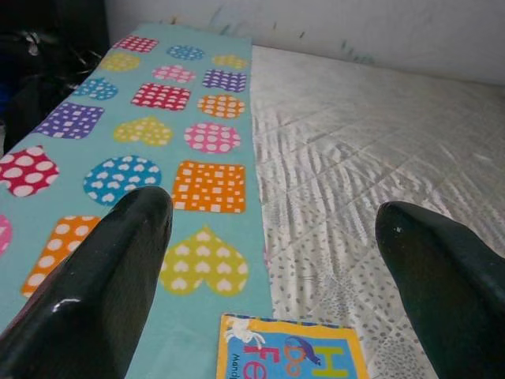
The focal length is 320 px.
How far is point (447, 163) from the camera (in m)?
0.813
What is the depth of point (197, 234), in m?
0.501
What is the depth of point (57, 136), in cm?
62.9
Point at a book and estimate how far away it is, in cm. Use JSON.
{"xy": [292, 350], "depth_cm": 38.3}
